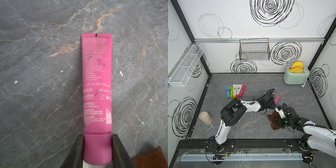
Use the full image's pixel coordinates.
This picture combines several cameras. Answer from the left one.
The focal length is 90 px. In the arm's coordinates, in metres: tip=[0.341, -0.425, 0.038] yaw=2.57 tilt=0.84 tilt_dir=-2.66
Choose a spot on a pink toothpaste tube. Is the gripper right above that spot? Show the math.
Pink toothpaste tube: at (96, 81)
Going straight down, the gripper lands at: (97, 138)
Offset right in the image ≈ -0.003 m
Offset up in the image ≈ 0.054 m
Image right, in the arm's axes = (cos(yaw), sin(yaw)) = (cos(2.57), sin(2.57)) = (-0.841, 0.541)
Image up, in the arm's axes = (-sin(yaw), cos(yaw)) = (-0.541, -0.841)
Move = offset right × image right + offset up × image up = -0.003 × (-0.841, 0.541) + 0.054 × (-0.541, -0.841) = (-0.027, -0.047) m
New position = tip + move = (0.341, -0.425) + (-0.027, -0.047) = (0.314, -0.472) m
Distance to move = √((-0.027)² + (-0.047)²) = 0.054 m
Lined up (within 0.02 m)? 0.054 ≥ 0.02, so no
